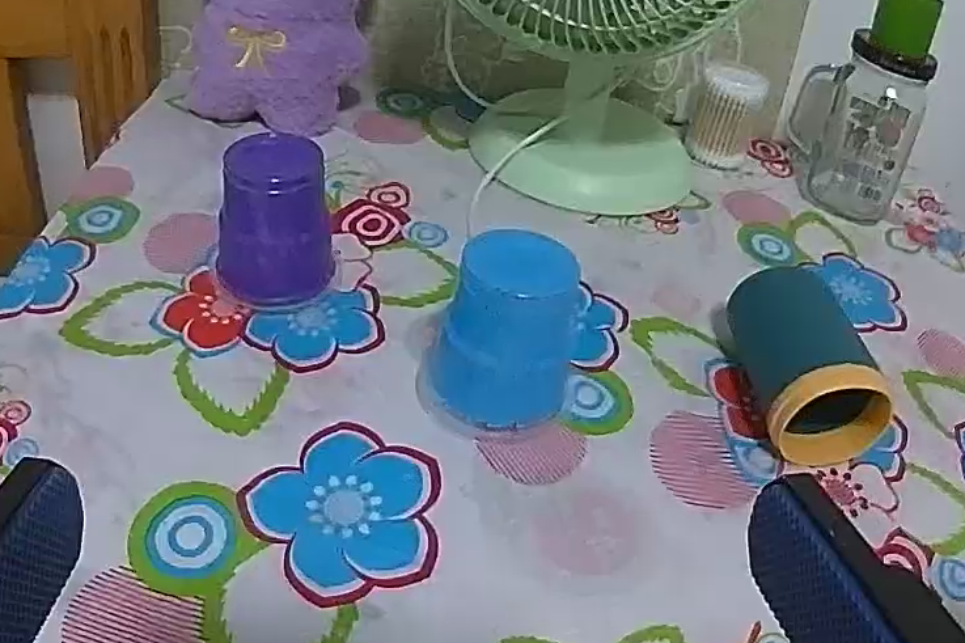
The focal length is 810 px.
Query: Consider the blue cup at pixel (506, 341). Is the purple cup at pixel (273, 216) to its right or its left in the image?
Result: left
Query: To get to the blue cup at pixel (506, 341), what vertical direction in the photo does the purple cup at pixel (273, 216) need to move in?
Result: down
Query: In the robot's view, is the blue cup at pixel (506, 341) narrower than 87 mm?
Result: Yep
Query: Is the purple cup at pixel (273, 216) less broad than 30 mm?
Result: Nope
